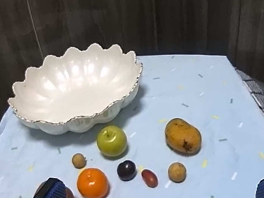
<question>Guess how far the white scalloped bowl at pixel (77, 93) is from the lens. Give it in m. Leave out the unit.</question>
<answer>0.499</answer>
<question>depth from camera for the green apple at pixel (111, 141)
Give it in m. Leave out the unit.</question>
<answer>0.343</answer>
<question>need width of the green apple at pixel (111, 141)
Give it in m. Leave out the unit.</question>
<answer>0.048</answer>
